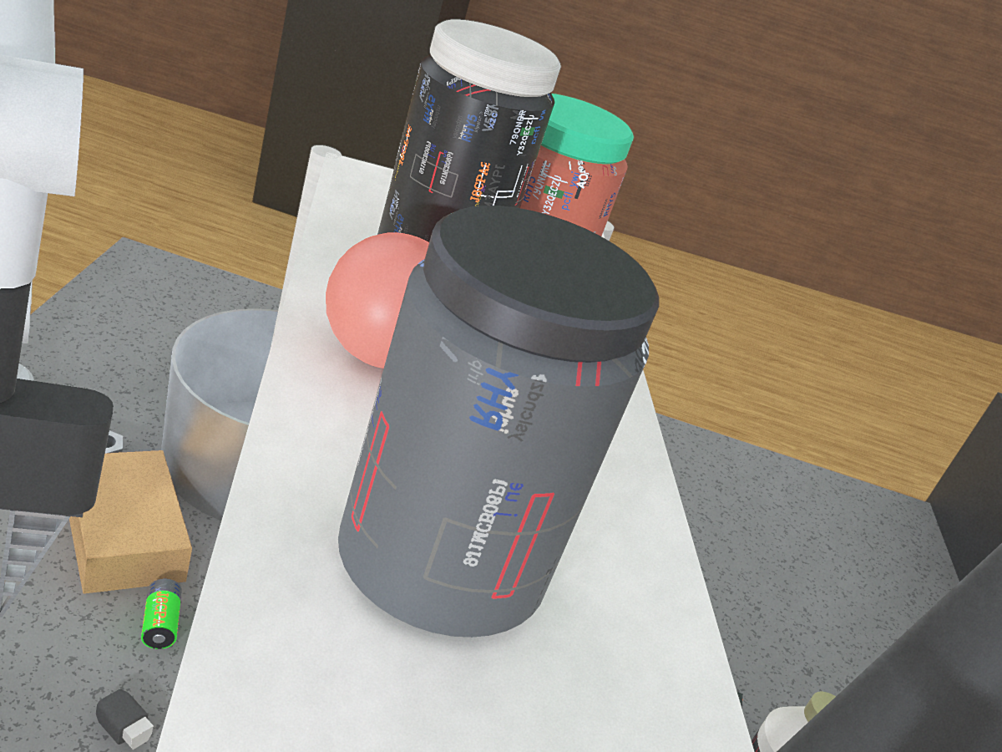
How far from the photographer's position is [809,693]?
3.150ft

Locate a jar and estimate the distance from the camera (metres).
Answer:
(470,125), 0.493 metres

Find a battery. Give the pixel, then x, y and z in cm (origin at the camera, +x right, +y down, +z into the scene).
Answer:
(161,614), at (-26.1, 18.3, 78.6)

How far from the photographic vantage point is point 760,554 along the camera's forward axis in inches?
44.09

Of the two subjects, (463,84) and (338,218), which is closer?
(463,84)

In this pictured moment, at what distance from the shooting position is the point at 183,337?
945 mm

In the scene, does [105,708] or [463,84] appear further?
[105,708]

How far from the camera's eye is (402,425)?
12.92 inches

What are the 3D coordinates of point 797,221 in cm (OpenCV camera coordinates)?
(99.9, -52.3, 345.3)

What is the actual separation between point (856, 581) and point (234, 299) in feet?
2.593

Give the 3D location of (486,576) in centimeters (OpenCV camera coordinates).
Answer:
(-0.5, 6.7, 34.4)

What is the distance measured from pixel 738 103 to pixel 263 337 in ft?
8.421

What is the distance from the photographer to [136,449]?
97.0 cm

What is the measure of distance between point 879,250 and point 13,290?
3.408 metres

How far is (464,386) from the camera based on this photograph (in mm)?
307

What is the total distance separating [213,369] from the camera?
102.4cm

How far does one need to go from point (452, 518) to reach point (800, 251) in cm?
338.1

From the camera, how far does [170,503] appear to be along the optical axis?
2.843 feet

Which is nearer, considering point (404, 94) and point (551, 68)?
point (551, 68)
